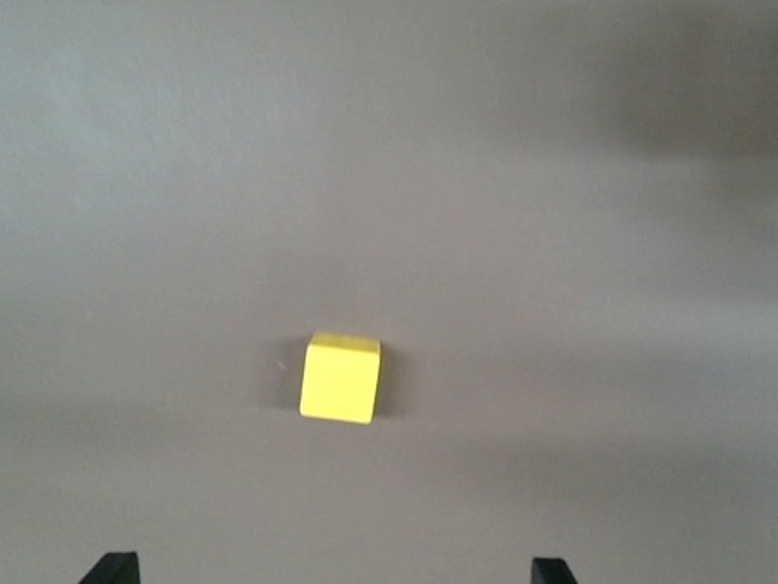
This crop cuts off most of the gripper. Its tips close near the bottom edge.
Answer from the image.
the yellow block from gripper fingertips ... 286 mm.
